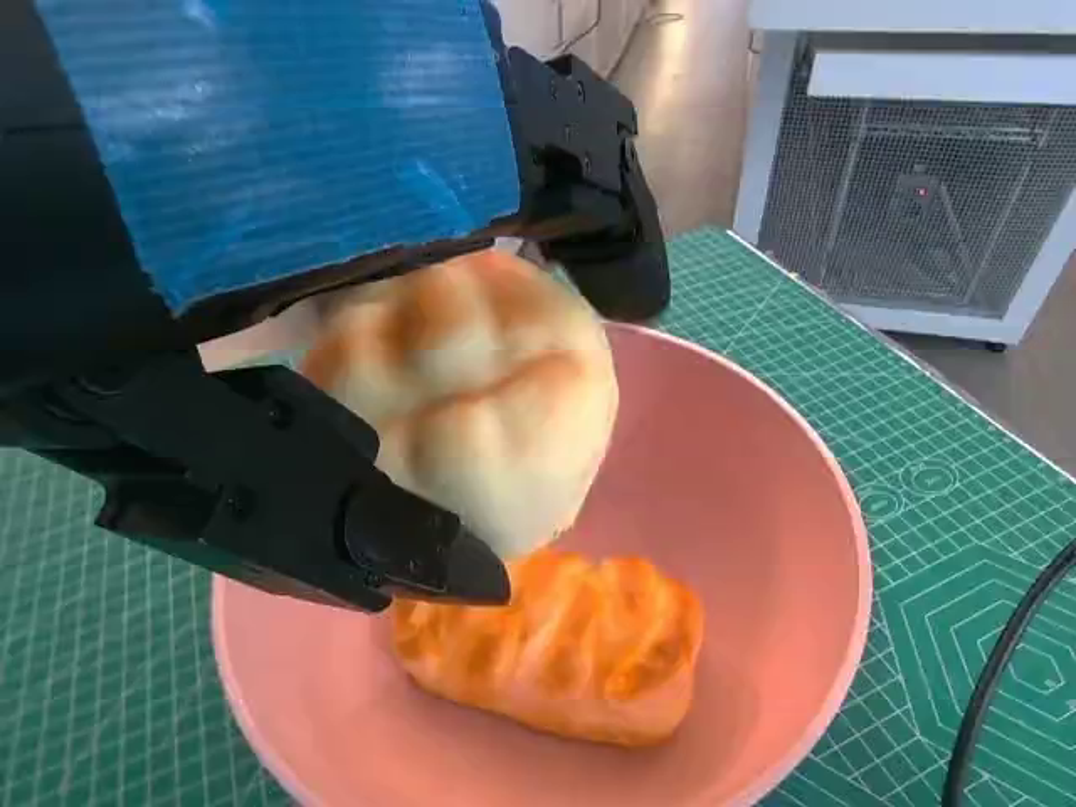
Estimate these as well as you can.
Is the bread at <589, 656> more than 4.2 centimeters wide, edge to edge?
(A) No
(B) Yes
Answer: (B)
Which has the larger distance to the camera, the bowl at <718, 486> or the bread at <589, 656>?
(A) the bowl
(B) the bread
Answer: (A)
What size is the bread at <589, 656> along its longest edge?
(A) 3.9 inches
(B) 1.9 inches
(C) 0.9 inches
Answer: (A)
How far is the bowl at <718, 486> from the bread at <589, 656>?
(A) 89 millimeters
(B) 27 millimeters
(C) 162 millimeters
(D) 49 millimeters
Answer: (A)
